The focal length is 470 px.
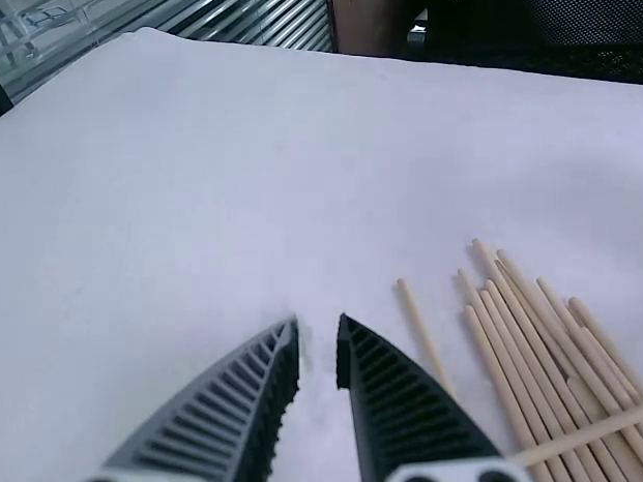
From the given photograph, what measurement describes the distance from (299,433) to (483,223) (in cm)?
16.1

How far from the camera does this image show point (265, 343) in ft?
0.40

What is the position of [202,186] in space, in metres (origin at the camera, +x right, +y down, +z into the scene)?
(-0.084, -0.038, 0.331)

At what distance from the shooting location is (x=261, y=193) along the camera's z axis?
32.0 cm

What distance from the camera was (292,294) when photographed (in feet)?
0.84

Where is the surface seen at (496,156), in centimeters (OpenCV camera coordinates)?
(12.1, -5.8, 32.4)

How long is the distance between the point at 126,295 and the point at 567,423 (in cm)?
23.1

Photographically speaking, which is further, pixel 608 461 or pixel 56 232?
pixel 56 232

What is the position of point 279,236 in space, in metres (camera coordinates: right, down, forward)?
(-0.026, -0.003, 0.290)

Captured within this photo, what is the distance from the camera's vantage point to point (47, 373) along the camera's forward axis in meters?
0.24

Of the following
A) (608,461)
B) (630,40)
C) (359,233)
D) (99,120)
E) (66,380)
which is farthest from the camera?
(630,40)

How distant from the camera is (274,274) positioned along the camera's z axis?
10.55 inches

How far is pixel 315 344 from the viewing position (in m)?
0.23

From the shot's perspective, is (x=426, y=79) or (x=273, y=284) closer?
(x=273, y=284)

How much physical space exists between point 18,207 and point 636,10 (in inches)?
27.10

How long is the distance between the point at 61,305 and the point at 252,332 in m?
0.12

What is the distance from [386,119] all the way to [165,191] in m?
0.18

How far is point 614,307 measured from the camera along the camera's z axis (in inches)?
9.14

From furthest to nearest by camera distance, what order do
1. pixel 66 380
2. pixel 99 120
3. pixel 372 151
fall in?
1. pixel 99 120
2. pixel 372 151
3. pixel 66 380

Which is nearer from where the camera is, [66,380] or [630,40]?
[66,380]

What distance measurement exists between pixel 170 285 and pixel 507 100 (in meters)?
0.29

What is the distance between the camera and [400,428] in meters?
0.09

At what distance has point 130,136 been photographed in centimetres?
38.6
